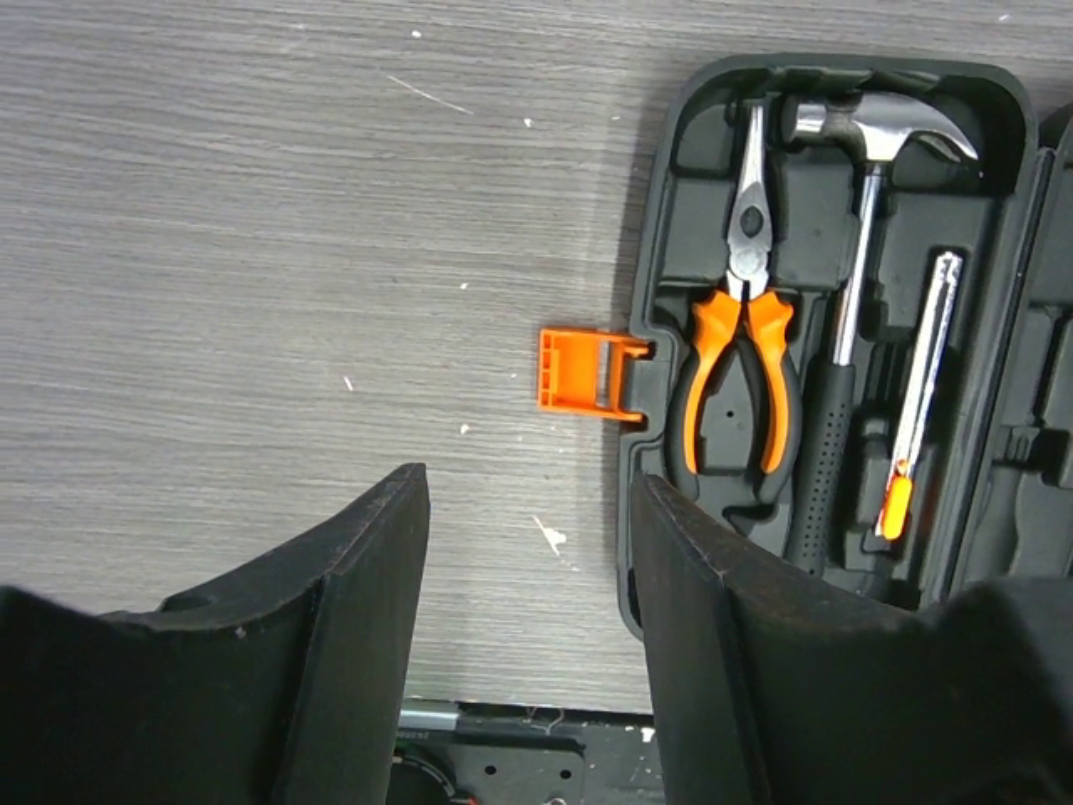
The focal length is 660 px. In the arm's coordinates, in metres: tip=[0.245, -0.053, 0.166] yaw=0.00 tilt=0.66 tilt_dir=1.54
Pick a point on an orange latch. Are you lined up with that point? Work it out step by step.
Orange latch: pixel (575, 386)
Going straight down, the gripper lands at: (522, 367)
Offset right in the image: about 0.024 m
Offset up in the image: about -0.007 m
Image right, in the arm's axes = (cos(yaw), sin(yaw)) = (cos(0.00), sin(0.00)) = (1.000, 0.000)
Image up, in the arm's axes = (-sin(yaw), cos(yaw)) = (0.000, 1.000)
Move = offset right * image right + offset up * image up = 0.024 * (1.000, 0.000) + (-0.007) * (0.000, 1.000) = (0.024, -0.007) m
Goal = tip + move = (0.245, -0.053) + (0.024, -0.007) = (0.269, -0.060) m
Length of the move = sqrt(0.024^2 + (-0.007)^2) = 0.025 m
Lined up (within 0.02 m)? 0.025 >= 0.02, so no
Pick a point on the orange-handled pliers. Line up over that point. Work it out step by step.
Orange-handled pliers: pixel (716, 317)
Going straight down, the gripper lands at: (522, 367)
Offset right in the image: about 0.079 m
Offset up in the image: about 0.026 m
Image right, in the arm's axes = (cos(yaw), sin(yaw)) = (cos(0.00), sin(0.00)) = (1.000, 0.000)
Image up, in the arm's axes = (-sin(yaw), cos(yaw)) = (0.000, 1.000)
Move = offset right * image right + offset up * image up = 0.079 * (1.000, 0.000) + 0.026 * (0.000, 1.000) = (0.079, 0.026) m
Goal = tip + move = (0.245, -0.053) + (0.079, 0.026) = (0.324, -0.027) m
Length of the move = sqrt(0.079^2 + 0.026^2) = 0.083 m
Lined up before moving (within 0.02 m)? 0.083 >= 0.02, so no
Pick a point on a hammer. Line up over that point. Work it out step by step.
Hammer: pixel (869, 124)
Going straight down, the gripper lands at: (522, 367)
Offset right in the image: about 0.133 m
Offset up in the image: about 0.101 m
Image right, in the arm's axes = (cos(yaw), sin(yaw)) = (cos(0.00), sin(0.00)) = (1.000, 0.000)
Image up, in the arm's axes = (-sin(yaw), cos(yaw)) = (0.000, 1.000)
Move = offset right * image right + offset up * image up = 0.133 * (1.000, 0.000) + 0.101 * (0.000, 1.000) = (0.133, 0.101) m
Goal = tip + move = (0.245, -0.053) + (0.133, 0.101) = (0.378, 0.048) m
Length of the move = sqrt(0.133^2 + 0.101^2) = 0.167 m
Lined up before moving (within 0.02 m)? 0.167 >= 0.02, so no
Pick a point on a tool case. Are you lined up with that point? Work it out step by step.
Tool case: pixel (993, 498)
Going straight down, the gripper lands at: (522, 367)
Offset right in the image: about 0.209 m
Offset up in the image: about -0.053 m
Image right, in the arm's axes = (cos(yaw), sin(yaw)) = (cos(0.00), sin(0.00)) = (1.000, 0.000)
Image up, in the arm's axes = (-sin(yaw), cos(yaw)) = (0.000, 1.000)
Move = offset right * image right + offset up * image up = 0.209 * (1.000, 0.000) + (-0.053) * (0.000, 1.000) = (0.209, -0.053) m
Goal = tip + move = (0.245, -0.053) + (0.209, -0.053) = (0.454, -0.106) m
Length of the move = sqrt(0.209^2 + (-0.053)^2) = 0.216 m
Lined up (within 0.02 m)? 0.216 >= 0.02, so no
